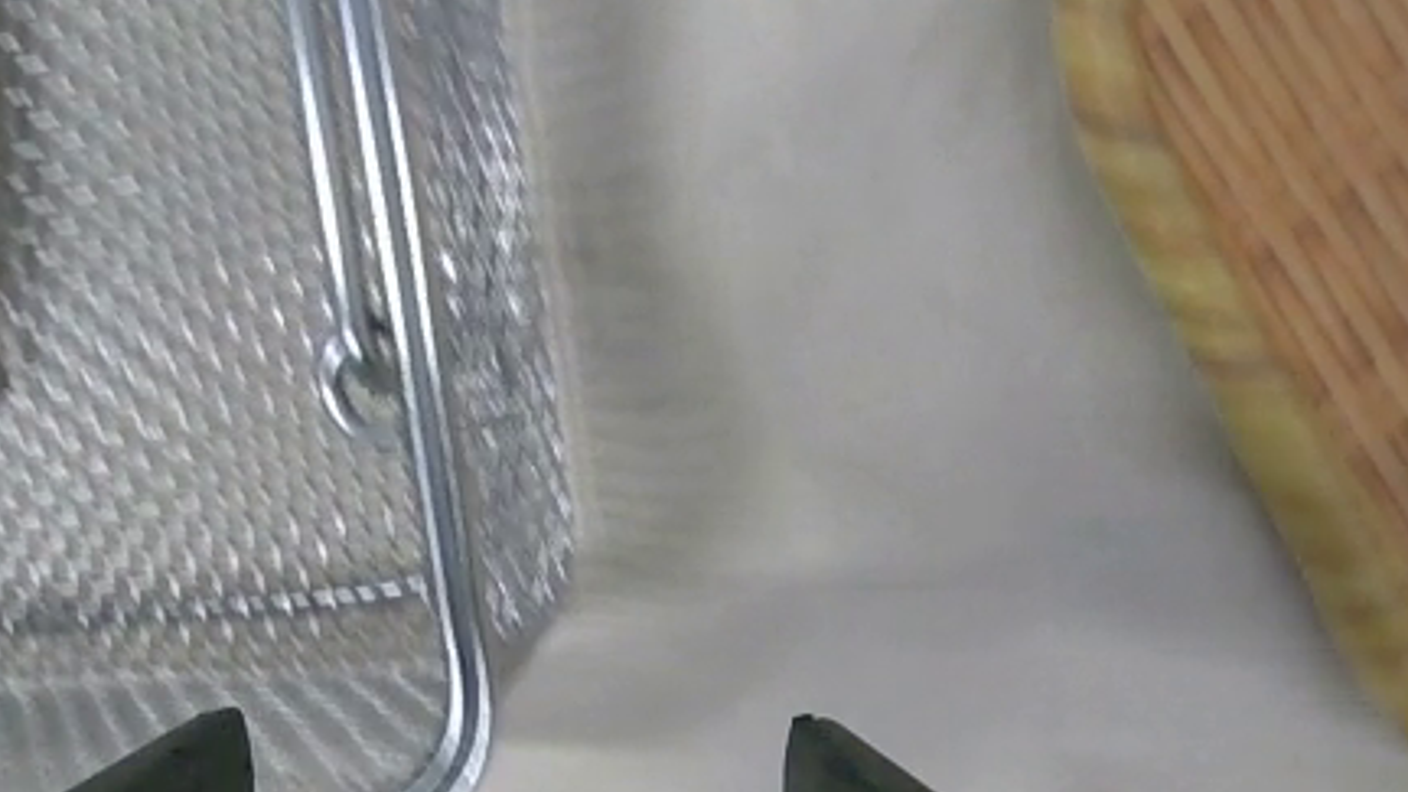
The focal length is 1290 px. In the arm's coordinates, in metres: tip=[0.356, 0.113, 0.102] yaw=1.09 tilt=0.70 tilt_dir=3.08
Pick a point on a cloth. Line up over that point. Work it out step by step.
Cloth: pixel (910, 484)
Where the gripper would land: (693, 582)
Gap right in the picture: about 0.036 m
Gap up in the picture: about 0.019 m
Picture right, in the arm's axes = (cos(yaw), sin(yaw)) = (cos(1.09), sin(1.09)) = (0.462, 0.887)
Picture up, in the arm's axes = (-sin(yaw), cos(yaw)) = (-0.887, 0.462)
Move = gap right * picture right + gap up * picture up = 0.036 * (0.462, 0.887) + 0.019 * (-0.887, 0.462) = (0.000, 0.041) m
Goal = tip + move = (0.356, 0.113) + (0.000, 0.041) = (0.356, 0.154) m
Length of the move = sqrt(0.000^2 + 0.041^2) = 0.041 m
Already lined up (within 0.02 m)? 0.041 >= 0.02, so no
